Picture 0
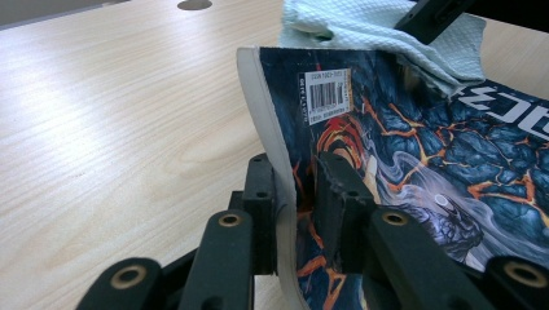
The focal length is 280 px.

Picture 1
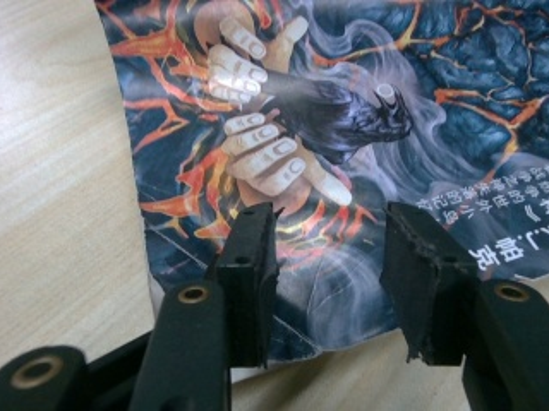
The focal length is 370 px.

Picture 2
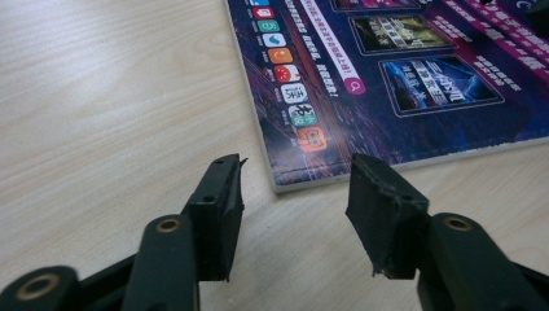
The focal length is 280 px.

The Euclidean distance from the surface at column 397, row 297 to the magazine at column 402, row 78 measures 0.118m.
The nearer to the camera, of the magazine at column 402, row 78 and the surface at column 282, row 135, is the surface at column 282, row 135.
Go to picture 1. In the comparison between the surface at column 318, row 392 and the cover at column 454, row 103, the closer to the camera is the surface at column 318, row 392.
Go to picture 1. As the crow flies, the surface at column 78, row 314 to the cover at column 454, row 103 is 0.154m.
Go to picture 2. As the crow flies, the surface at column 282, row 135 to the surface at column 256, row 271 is 0.064m.
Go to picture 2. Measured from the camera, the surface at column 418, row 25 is 0.197m away.
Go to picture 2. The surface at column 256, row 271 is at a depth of 0.110m.
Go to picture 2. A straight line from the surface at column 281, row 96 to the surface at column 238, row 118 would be 0.026m long.
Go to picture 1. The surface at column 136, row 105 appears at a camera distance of 0.150m.
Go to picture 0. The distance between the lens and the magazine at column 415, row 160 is 0.172m.
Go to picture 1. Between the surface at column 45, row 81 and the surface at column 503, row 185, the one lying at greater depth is the surface at column 45, row 81.
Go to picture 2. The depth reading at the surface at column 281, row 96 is 0.153m.
